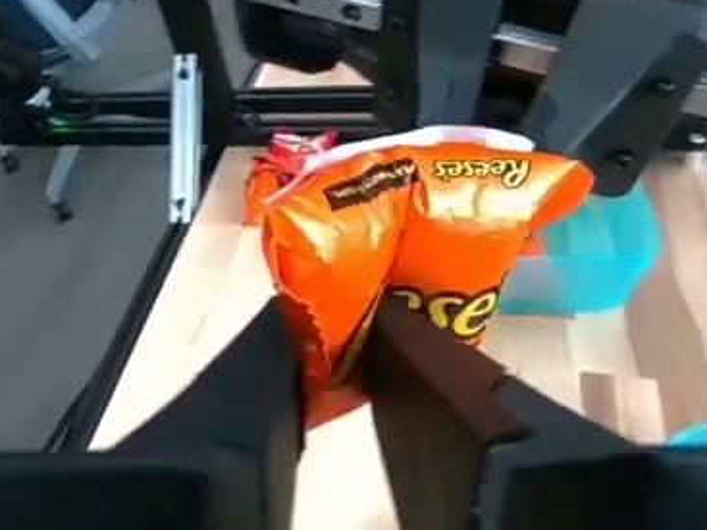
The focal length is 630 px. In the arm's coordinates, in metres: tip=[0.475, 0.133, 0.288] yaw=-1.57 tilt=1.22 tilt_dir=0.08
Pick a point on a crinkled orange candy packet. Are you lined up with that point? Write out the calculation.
Crinkled orange candy packet: at (405, 216)
Going straight down, the gripper lands at: (341, 320)
Error right in the image ≈ 0.013 m
Error up in the image ≈ 0.005 m
Image right, in the arm's axes = (cos(yaw), sin(yaw)) = (cos(-1.57), sin(-1.57)) = (0.001, -1.000)
Image up, in the arm's axes = (-sin(yaw), cos(yaw)) = (1.000, 0.001)
Move = error right × image right + error up × image up = 0.013 × (0.001, -1.000) + 0.005 × (1.000, 0.001) = (0.005, -0.013) m
New position = tip + move = (0.475, 0.133) + (0.005, -0.013) = (0.480, 0.120) m
Length of the move = √(0.005² + (-0.013)²) = 0.014 m
Lined up (within 0.02 m)? 0.014 < 0.02, so yes
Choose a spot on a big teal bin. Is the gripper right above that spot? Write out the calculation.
Big teal bin: at (602, 272)
Going straight down, the gripper lands at: (341, 320)
Error right in the image ≈ 0.151 m
Error up in the image ≈ 0.206 m
Image right, in the arm's axes = (cos(yaw), sin(yaw)) = (cos(-1.57), sin(-1.57)) = (0.001, -1.000)
Image up, in the arm's axes = (-sin(yaw), cos(yaw)) = (1.000, 0.001)
Move = error right × image right + error up × image up = 0.151 × (0.001, -1.000) + 0.206 × (1.000, 0.001) = (0.206, -0.151) m
New position = tip + move = (0.475, 0.133) + (0.206, -0.151) = (0.681, -0.018) m
Length of the move = √(0.206² + (-0.151)²) = 0.255 m
Lined up (within 0.02 m)? 0.255 ≥ 0.02, so no
